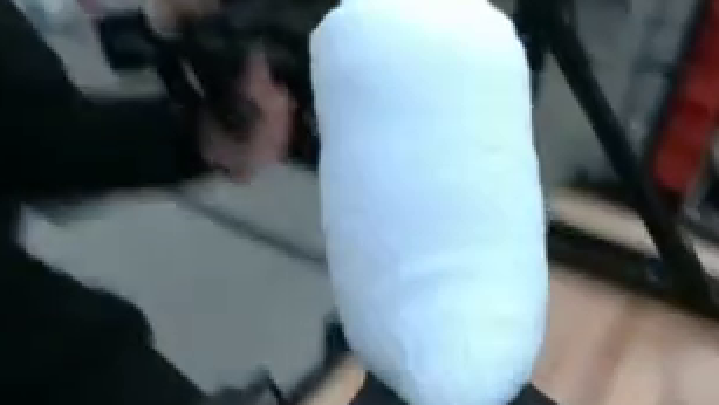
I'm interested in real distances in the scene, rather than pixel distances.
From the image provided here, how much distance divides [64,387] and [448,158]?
47.6cm

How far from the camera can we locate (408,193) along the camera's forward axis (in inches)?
3.70

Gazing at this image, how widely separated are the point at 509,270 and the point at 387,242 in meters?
0.016

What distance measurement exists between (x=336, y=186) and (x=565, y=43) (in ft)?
2.075

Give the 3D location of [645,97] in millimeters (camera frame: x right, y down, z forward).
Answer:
(904, -329, 2419)

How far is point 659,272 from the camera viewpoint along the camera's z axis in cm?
71.9

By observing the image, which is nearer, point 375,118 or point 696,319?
point 375,118

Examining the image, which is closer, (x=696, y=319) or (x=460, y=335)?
(x=460, y=335)

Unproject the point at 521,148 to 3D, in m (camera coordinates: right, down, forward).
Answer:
(0.021, -0.007, 0.100)

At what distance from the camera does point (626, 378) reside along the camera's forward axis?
58.2cm

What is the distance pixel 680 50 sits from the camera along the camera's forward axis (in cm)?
231.1

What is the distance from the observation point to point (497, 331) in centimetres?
9.1

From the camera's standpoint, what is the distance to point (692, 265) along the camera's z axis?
0.711 m

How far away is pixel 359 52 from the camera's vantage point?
98 millimetres

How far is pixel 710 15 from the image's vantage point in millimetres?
2224

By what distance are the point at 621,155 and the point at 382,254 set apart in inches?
25.72

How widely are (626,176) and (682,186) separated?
1.904 m

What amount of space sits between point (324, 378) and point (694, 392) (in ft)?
0.953

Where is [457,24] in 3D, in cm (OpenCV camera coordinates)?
(1.2, -2.2, 9.8)

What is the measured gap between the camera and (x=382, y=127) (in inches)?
3.77

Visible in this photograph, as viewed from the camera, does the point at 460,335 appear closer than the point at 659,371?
Yes
